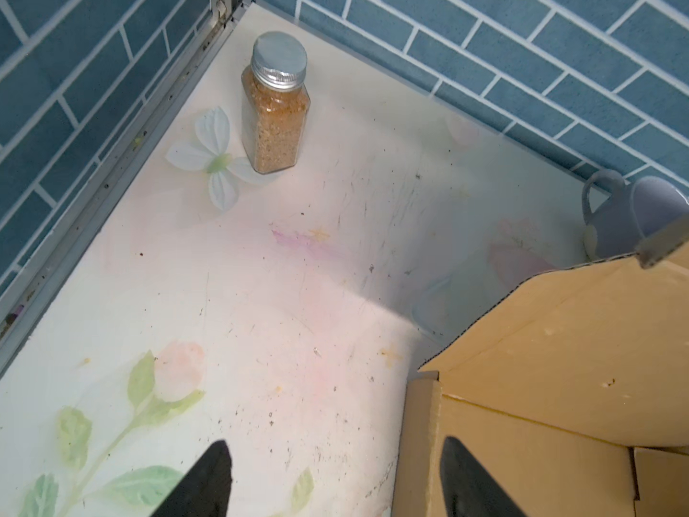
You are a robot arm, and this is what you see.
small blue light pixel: not in this picture
